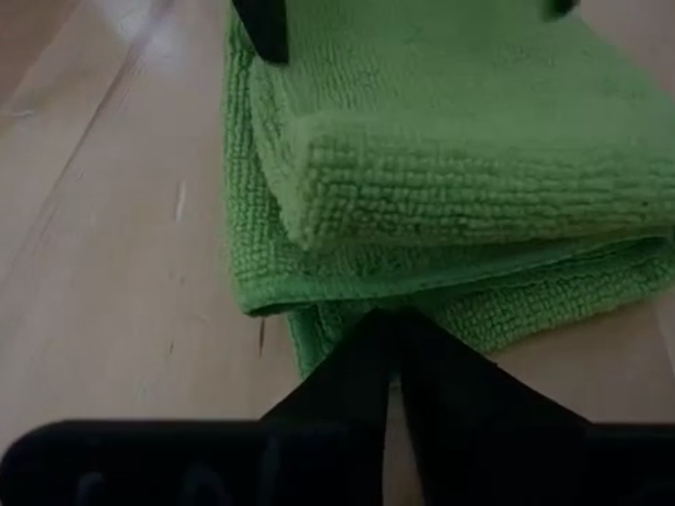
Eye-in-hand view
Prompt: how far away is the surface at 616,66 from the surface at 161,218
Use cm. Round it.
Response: ~14 cm

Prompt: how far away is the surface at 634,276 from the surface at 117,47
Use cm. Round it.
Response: ~22 cm

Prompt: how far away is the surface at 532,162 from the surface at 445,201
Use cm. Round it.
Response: ~2 cm

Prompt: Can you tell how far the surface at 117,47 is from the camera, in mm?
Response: ~211 mm

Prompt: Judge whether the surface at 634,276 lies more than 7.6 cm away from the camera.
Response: Yes

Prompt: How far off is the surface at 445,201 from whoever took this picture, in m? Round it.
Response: ~0.08 m

